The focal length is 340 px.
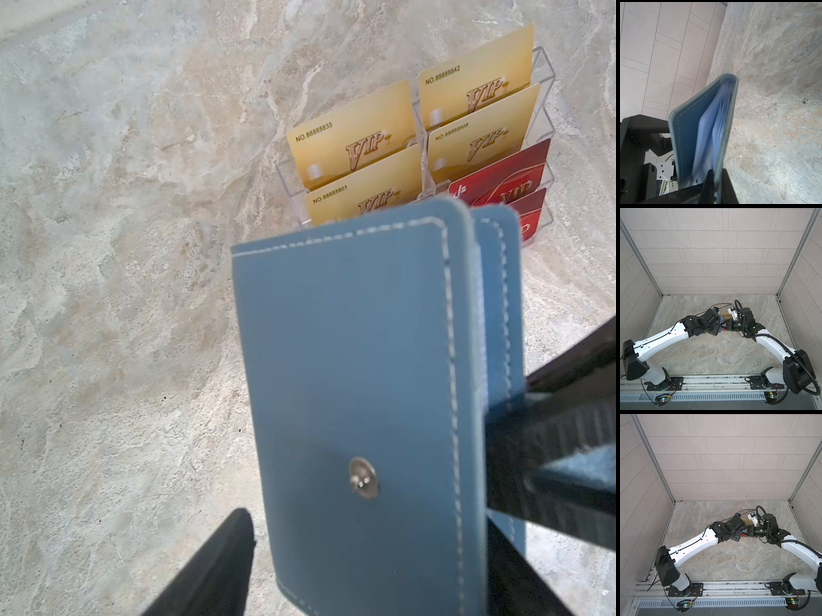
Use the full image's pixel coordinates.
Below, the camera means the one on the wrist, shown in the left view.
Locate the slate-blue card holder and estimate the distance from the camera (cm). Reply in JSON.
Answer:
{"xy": [359, 347], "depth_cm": 7.3}

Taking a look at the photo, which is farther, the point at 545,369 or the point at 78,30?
the point at 78,30

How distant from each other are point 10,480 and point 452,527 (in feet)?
1.290

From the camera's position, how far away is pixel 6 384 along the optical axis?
0.340 metres

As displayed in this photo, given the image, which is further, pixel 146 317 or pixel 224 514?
pixel 146 317

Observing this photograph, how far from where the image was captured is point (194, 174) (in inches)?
14.11

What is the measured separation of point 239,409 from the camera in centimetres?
30.6

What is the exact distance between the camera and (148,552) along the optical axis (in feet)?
0.961

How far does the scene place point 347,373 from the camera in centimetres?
7.7

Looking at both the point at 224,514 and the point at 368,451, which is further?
the point at 224,514

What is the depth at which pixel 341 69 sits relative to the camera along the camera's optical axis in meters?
0.361

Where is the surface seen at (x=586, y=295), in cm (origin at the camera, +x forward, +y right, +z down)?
(28.1, 25.4, -1.1)

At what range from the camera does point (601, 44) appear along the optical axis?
328mm

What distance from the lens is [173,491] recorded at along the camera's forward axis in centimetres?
30.0

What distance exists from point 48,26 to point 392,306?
1.725 feet

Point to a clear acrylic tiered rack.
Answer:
[541, 61]

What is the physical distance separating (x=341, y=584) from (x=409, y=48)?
16.81 inches

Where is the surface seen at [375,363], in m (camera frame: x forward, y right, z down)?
(0.071, 0.014, 0.011)

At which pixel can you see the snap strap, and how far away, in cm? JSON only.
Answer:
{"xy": [364, 478], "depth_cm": 7.7}

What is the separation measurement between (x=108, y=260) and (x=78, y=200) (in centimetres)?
6.6
